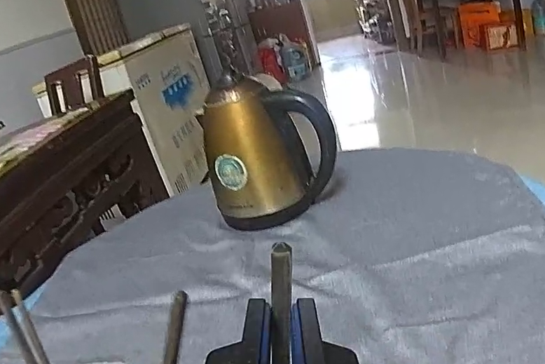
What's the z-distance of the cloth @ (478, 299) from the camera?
around 39.8 cm
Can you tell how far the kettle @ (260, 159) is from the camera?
around 60.6 cm
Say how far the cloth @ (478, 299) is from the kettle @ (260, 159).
around 34.7 cm
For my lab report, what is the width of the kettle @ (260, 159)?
around 19.5 cm
